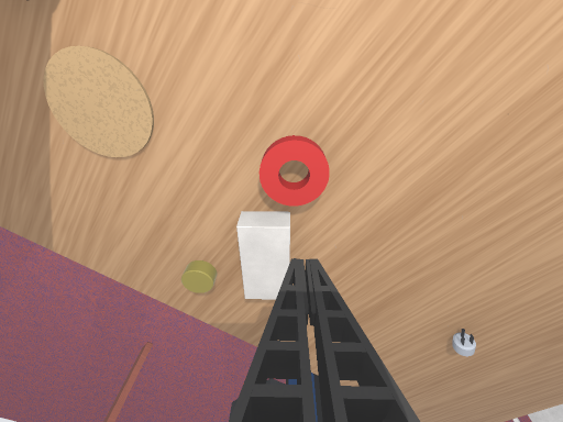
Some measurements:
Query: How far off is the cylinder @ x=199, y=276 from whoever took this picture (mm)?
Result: 319mm
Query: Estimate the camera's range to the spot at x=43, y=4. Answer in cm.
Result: 20cm
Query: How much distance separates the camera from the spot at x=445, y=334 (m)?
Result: 0.40m
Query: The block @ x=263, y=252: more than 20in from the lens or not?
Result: no
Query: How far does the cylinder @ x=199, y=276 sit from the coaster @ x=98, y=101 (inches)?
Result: 9in
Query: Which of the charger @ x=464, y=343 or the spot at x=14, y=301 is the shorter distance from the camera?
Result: the charger @ x=464, y=343
